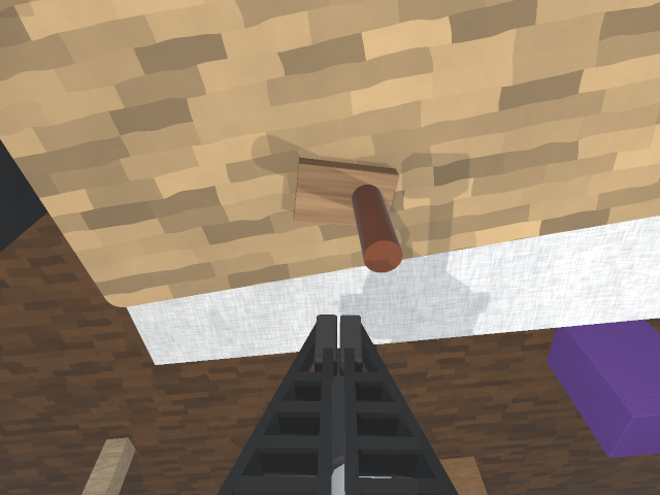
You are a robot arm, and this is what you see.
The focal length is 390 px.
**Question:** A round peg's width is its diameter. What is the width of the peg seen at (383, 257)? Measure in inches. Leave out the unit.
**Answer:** 0.8

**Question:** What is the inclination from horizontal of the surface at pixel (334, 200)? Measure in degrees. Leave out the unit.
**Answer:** 0

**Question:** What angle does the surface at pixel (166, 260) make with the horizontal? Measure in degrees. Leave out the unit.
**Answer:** 0

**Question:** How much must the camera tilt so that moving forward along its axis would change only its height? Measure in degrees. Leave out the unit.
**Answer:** 33

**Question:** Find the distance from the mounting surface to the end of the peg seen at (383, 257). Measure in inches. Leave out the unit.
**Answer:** 2.7

